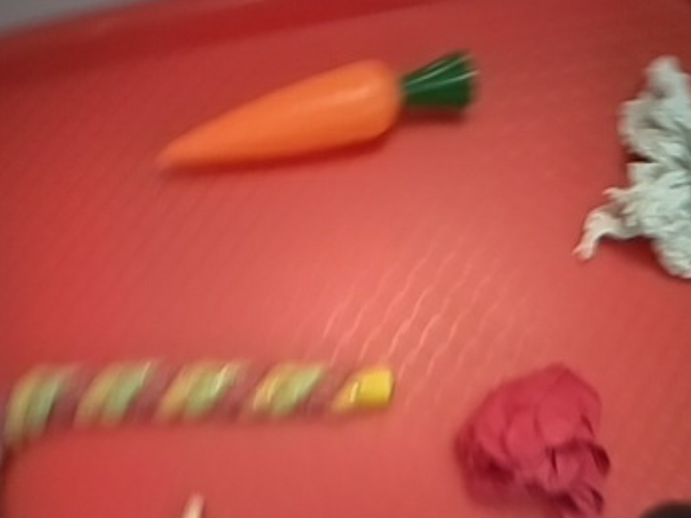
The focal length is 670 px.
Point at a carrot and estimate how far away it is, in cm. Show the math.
Location: (339, 107)
Edge pixels: (162, 164), (471, 67)
Apparent span = √((471 − 162)² + (164 − 67)²) = 324 px
Actual span ≈ 13.1 cm
Depth = focal length × actual span ÷ apparent span = 670 × 13.1 ÷ 324 = 27.1 cm
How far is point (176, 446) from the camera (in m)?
0.245
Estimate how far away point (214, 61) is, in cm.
28.6
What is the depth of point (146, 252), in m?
0.264
